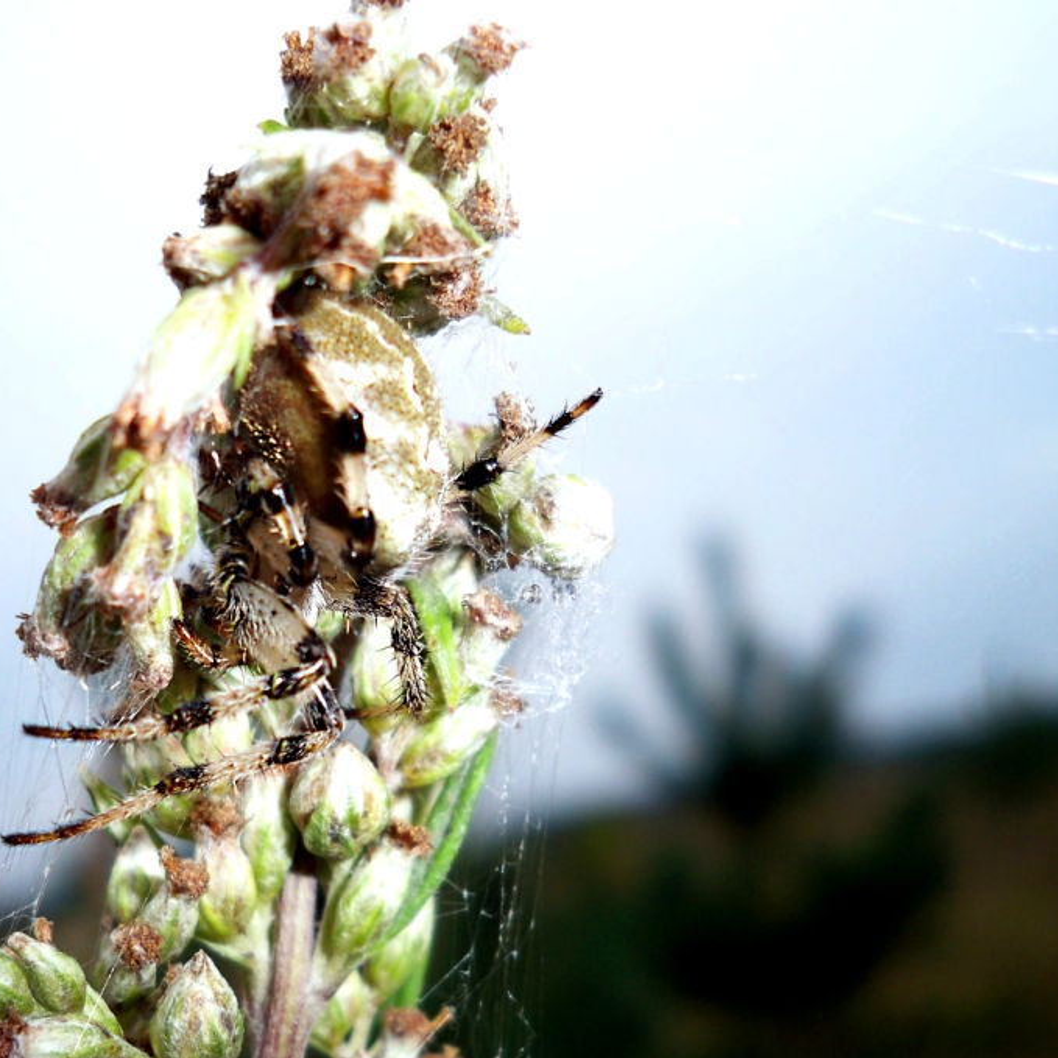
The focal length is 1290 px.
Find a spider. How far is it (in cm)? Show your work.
Position in the image: (310, 535)
Edge pixels: (67, 839), (413, 348)
Apparent size = sqrt((413 - 67)**2 + (839 - 348)**2) = 601 px
True size ~ 1.7 cm
Depth = focal length * true size / apparent size = 1290 * 1.7 / 601 = 3.6 cm
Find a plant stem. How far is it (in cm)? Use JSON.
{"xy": [287, 1001], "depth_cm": 3.7}
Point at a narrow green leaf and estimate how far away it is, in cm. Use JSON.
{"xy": [446, 832], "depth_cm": 3.9}
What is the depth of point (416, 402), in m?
0.035
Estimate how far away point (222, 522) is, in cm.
3.6
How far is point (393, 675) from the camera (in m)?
0.038
